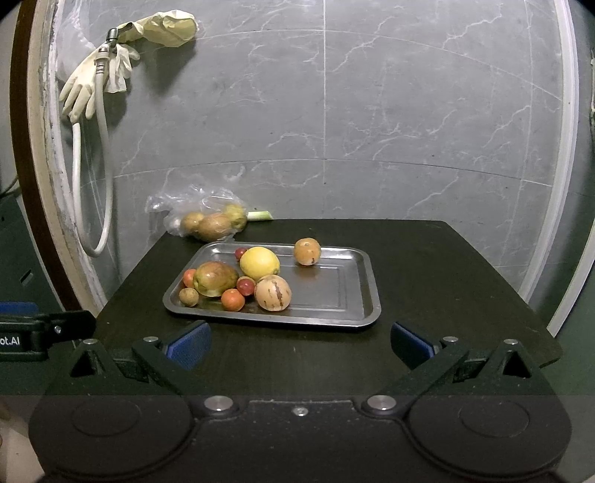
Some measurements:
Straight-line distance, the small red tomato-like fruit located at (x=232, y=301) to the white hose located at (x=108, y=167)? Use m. It's about 0.479 metres.
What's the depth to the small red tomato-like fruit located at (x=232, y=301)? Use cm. Its depth is about 35.8 centimetres.
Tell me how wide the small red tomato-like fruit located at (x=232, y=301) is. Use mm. Somewhere near 31 millimetres.
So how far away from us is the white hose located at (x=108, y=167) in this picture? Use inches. Estimated at 20.2 inches.
